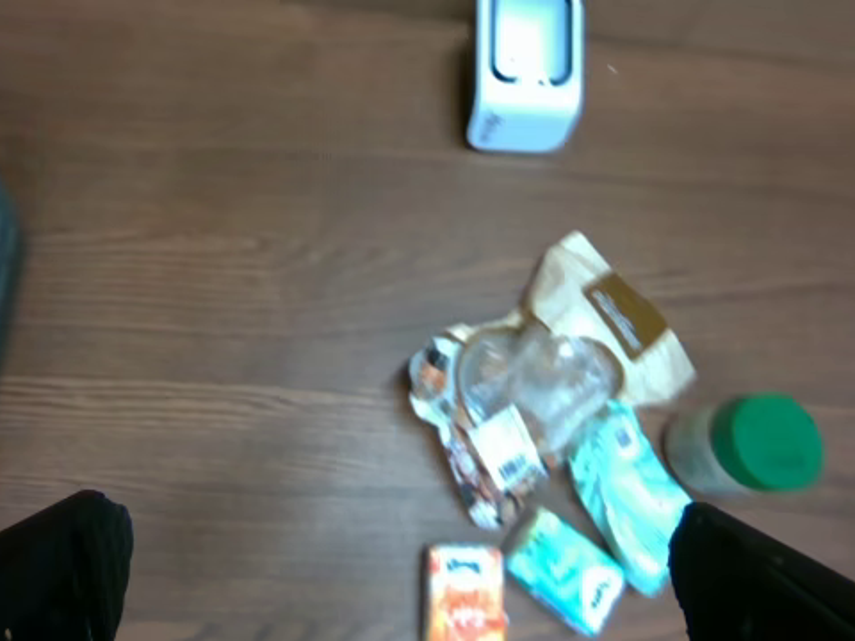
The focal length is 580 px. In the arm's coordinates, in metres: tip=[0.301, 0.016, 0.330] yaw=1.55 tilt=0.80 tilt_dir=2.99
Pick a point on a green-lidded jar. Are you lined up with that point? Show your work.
Green-lidded jar: pixel (743, 447)
Where the gripper would land if lowered straight down: (329, 525)
Error right in the image ≈ 0.268 m
Error up in the image ≈ 0.049 m
Image right, in the arm's axes = (cos(yaw), sin(yaw)) = (cos(1.55), sin(1.55)) = (0.021, 1.000)
Image up, in the arm's axes = (-sin(yaw), cos(yaw)) = (-1.000, 0.021)
Move = error right × image right + error up × image up = 0.268 × (0.021, 1.000) + 0.049 × (-1.000, 0.021) = (-0.043, 0.269) m
Goal = tip + move = (0.301, 0.016) + (-0.043, 0.269) = (0.258, 0.285) m
Length of the move = √((-0.043)² + 0.269²) = 0.272 m
Lined up (within 0.02 m)? 0.272 ≥ 0.02, so no
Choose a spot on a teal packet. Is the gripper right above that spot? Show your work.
Teal packet: pixel (569, 576)
Where the gripper would land if lowered straight down: (329, 525)
Error right in the image ≈ 0.165 m
Error up in the image ≈ -0.033 m
Image right, in the arm's axes = (cos(yaw), sin(yaw)) = (cos(1.55), sin(1.55)) = (0.021, 1.000)
Image up, in the arm's axes = (-sin(yaw), cos(yaw)) = (-1.000, 0.021)
Move = error right × image right + error up × image up = 0.165 × (0.021, 1.000) + (-0.033) × (-1.000, 0.021) = (0.036, 0.164) m
Goal = tip + move = (0.301, 0.016) + (0.036, 0.164) = (0.337, 0.180) m
Length of the move = √(0.036² + 0.164²) = 0.168 m
Lined up (within 0.02 m)? 0.168 ≥ 0.02, so no
